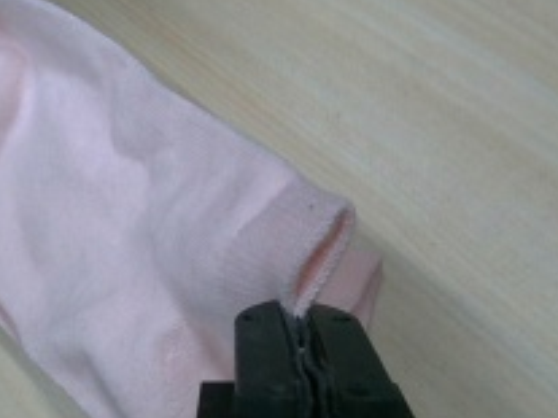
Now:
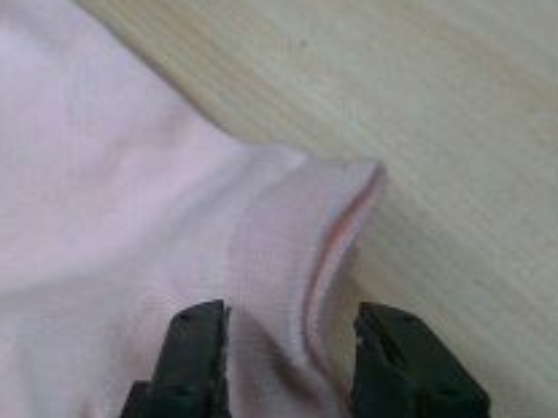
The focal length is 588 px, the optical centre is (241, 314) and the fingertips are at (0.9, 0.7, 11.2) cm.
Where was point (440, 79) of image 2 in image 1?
[443, 143]
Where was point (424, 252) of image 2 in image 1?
[434, 272]
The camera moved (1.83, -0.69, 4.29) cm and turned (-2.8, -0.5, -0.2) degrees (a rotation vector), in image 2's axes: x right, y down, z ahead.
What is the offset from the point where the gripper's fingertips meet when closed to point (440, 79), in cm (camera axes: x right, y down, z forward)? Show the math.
In image 1: (443, 143)
Lens distortion: small
With the camera's turn undone = (443, 143) rotated by (2.8, 0.5, 0.2) degrees = (453, 112)
Parallax in y = 112 − 79 = 33 px
Pixels from centre = 112 − 314 = -202 px
Depth = (focal length × move down − pixels from centre × move ahead) / parallax = (588 × (-0.69) − (-202) × 4.29) / 33 = (-405.72 − (-866.58)) / 33 = 460.86 / 33 = 14.0 cm
Right of the camera = (x − centre x) × depth / focal length = (440 − 241) × 14.0 / 588 = 4.7 cm
Down from the camera = (y − centre y) × depth / focal length = (79 − 314) × 14.0 / 588 = -5.6 cm
From the fingertips = (right, down, depth) − fingertips = (4.7, -5.6, 14.0) − (0.9, 0.7, 11.2) = (3.8, -6.3, 2.8) cm
Would closing now pinch that exact spot? no
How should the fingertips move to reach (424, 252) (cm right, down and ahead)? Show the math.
In image 1: (434, 272)
Lens distortion: small
With the camera's turn undone = (434, 272) rotated by (2.8, 0.5, 0.2) degrees = (441, 244)
Parallax in x = 441 − 424 = 17 px
Pixels from centre = 441 − 241 = 200 px
Depth = (focal length × move right − pixels from centre × move ahead) / parallax = (588 × 1.83 − 200 × 4.29) / 17 = (1076.04 − 858) / 17 = 218.04 / 17 = 12.8 cm
Right of the camera = (x − centre x) × depth / focal length = (424 − 241) × 12.8 / 588 = 4.0 cm
Down from the camera = (y − centre y) × depth / focal length = (252 − 314) × 12.8 / 588 = -1.3 cm
From the fingertips = (right, down, depth) − fingertips = (4.0, -1.3, 12.8) − (0.9, 0.7, 11.2) = (3.1, -2.0, 1.6) cm
Would closing now pinch that exact spot? no
